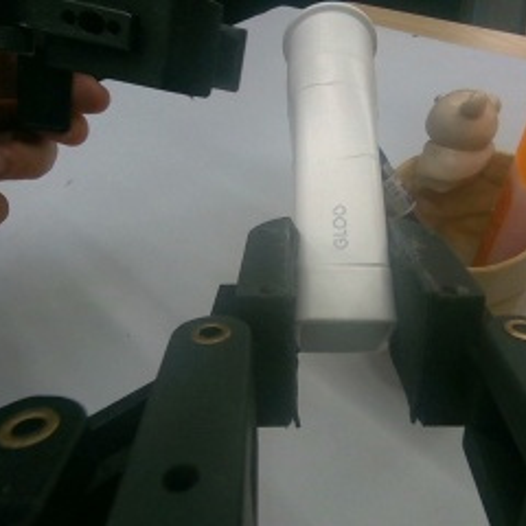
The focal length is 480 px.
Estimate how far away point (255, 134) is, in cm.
37.5
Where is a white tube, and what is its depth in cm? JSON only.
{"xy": [332, 40], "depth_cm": 11.0}
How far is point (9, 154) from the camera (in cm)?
17.8
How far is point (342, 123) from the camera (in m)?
0.10
